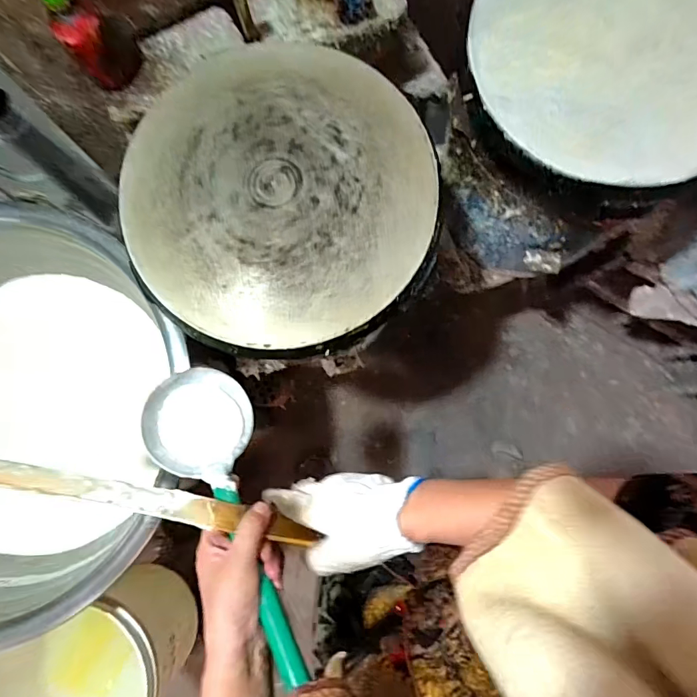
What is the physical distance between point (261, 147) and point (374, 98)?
0.15m

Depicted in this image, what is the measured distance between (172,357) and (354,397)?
29.78 inches

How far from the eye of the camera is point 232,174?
0.52m

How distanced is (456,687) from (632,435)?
1.38 meters

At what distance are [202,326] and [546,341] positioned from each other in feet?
3.71

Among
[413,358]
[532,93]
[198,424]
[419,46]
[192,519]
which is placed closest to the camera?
[192,519]

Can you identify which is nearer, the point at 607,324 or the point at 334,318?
the point at 334,318

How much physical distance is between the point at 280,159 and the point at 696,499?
0.50m

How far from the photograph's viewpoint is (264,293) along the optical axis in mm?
513

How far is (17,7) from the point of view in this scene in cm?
58.6

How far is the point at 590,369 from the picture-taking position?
1373mm

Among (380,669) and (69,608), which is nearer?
(380,669)

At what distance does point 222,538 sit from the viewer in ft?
1.38

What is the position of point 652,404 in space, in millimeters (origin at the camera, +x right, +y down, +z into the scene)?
(921, 169, 1323)

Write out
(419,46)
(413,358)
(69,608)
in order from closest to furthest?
1. (69,608)
2. (419,46)
3. (413,358)

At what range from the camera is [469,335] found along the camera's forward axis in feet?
4.38

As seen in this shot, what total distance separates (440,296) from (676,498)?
1.04m

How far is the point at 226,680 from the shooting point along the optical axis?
345 millimetres

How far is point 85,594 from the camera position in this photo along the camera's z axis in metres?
0.59

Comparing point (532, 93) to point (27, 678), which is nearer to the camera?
point (532, 93)

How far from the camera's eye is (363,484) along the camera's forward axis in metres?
0.40

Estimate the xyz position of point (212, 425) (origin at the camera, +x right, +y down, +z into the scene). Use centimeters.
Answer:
(-14.9, 8.5, 48.0)

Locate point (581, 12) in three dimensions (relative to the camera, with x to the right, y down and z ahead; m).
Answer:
(0.281, -0.405, 0.526)
